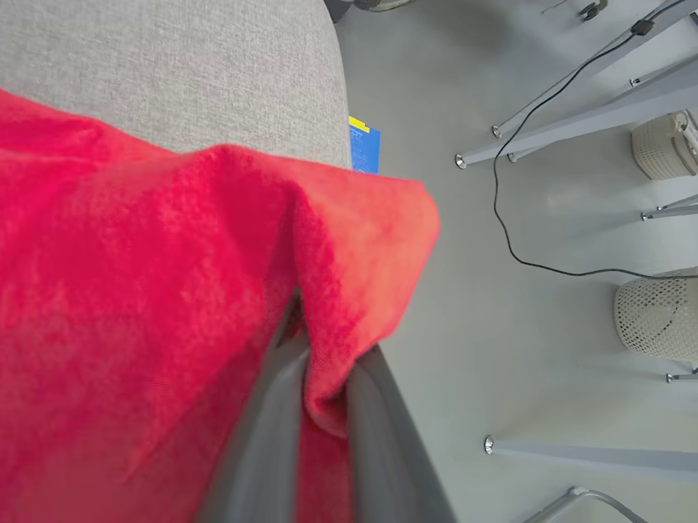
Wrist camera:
Query: Guess how far the spot at pixel <652, 296> is from the lens. Measure in m.
Result: 1.2 metres
Query: Guess how far the spot at pixel <603, 245> is from the lens. Measure in m.
Result: 1.4 metres
Query: Guess how far the spot at pixel <474, 135> is from the lens. Measure in m.
Result: 1.1 metres
Query: Guess how far the spot at pixel <656, 424> is from the lens. Measure in m.
Result: 1.4 metres
Query: Guess how far the spot at pixel <646, 307> is from the lens. Measure in m.
Result: 1.2 metres
Query: Guess how far the spot at pixel <499, 88> is from the lens. Measure in m.
Result: 1.2 metres
